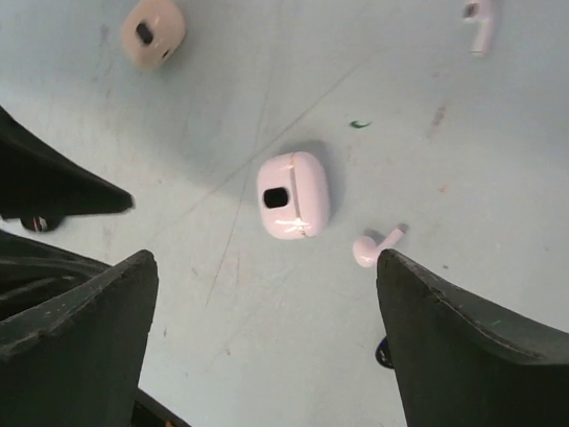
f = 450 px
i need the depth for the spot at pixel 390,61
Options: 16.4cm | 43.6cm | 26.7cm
26.7cm
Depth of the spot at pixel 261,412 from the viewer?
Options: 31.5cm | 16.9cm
31.5cm
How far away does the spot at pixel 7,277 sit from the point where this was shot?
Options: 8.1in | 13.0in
8.1in
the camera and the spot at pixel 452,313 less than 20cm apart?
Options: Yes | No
Yes
